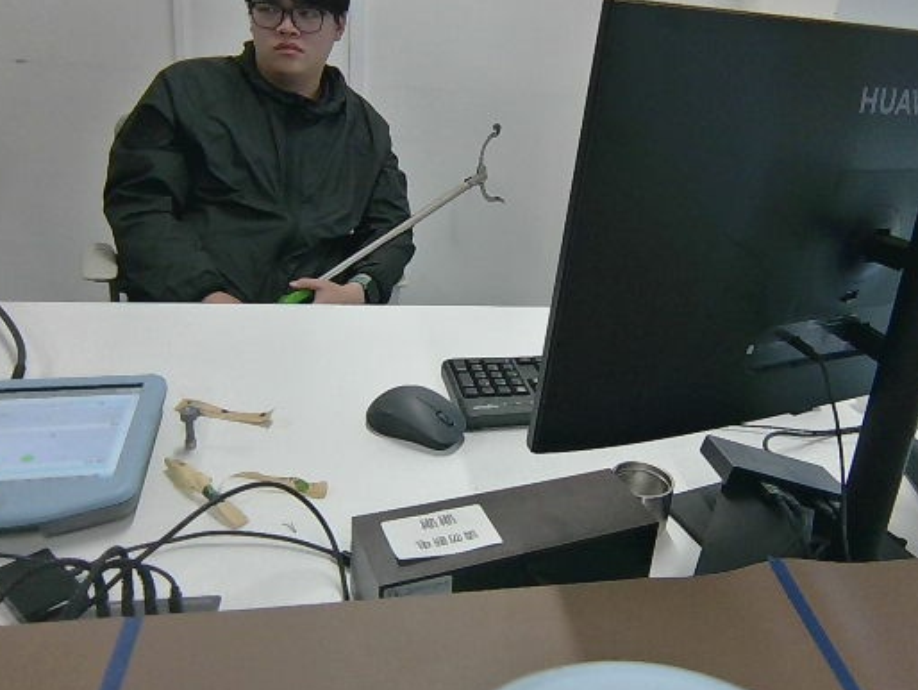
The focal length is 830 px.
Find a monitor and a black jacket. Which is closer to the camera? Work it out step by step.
Monitor: at (768, 159), depth ≈ 56.3 cm
Black jacket: at (245, 186), depth ≈ 151.8 cm
Comparison: 56.3 < 151.8
Closer: monitor
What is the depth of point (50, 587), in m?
0.597
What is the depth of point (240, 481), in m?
0.744
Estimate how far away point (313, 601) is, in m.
0.631
